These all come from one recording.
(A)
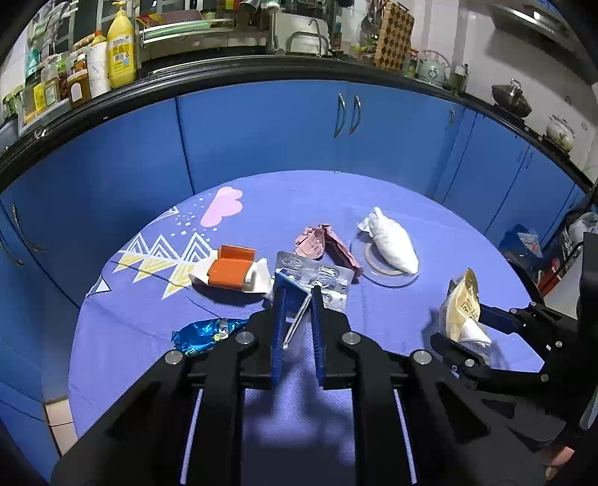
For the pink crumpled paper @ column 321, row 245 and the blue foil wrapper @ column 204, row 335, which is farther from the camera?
pink crumpled paper
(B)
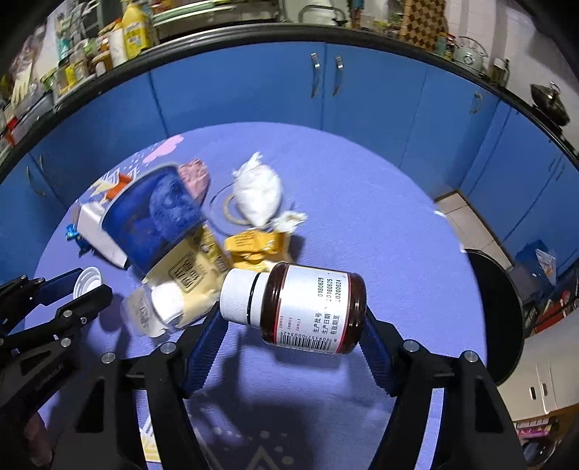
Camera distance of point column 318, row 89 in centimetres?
42.5
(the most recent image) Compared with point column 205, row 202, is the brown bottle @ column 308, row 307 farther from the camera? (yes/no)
No.
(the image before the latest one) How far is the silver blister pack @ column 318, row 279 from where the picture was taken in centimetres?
17.7
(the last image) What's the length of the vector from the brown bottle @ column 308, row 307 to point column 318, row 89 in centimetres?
52.0
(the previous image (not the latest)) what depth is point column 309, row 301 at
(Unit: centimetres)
11.4
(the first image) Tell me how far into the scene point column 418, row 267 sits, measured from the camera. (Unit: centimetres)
24.1
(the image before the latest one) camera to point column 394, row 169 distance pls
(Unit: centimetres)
79.3
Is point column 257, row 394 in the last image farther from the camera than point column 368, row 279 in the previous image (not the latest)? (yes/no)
No.
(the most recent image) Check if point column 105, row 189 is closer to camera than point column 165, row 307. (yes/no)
No.
